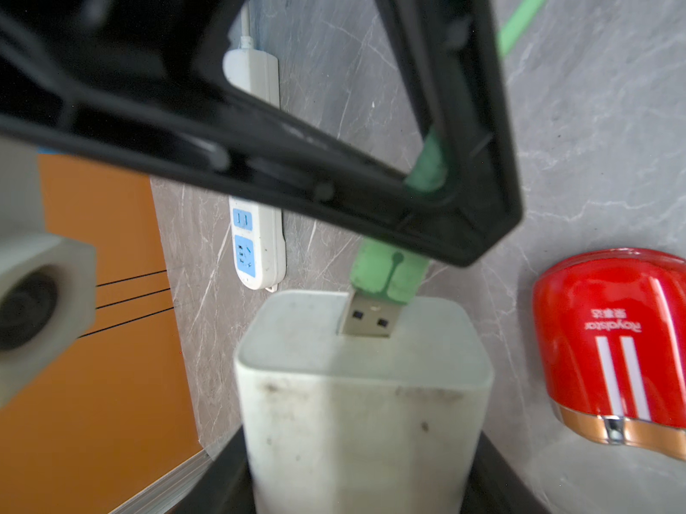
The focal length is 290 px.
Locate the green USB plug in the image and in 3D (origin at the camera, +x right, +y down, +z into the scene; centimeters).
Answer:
(379,276), at (0.8, 0.4, 5.9)

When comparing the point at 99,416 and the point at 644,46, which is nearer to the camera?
the point at 644,46

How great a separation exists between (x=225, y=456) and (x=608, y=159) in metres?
0.164

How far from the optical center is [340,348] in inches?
2.39

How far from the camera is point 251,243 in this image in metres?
0.265

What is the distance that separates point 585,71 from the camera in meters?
0.111

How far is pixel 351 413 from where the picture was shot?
56mm

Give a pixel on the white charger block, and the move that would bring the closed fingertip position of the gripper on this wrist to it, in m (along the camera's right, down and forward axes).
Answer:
(356, 400), offset (-0.003, -0.023, -0.041)

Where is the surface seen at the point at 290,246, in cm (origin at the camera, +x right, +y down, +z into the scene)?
(-4.9, -1.0, 27.6)

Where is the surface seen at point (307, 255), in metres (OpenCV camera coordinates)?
(-0.031, -0.002, 0.261)

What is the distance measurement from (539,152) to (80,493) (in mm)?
794

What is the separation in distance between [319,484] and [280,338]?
0.032 m

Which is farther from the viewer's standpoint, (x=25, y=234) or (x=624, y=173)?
(x=624, y=173)

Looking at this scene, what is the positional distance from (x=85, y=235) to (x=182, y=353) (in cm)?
25.4

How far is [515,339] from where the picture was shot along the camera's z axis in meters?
0.152

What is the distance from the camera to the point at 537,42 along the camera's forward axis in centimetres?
12.0

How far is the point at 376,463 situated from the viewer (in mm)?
61

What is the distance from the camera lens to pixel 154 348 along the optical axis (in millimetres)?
584
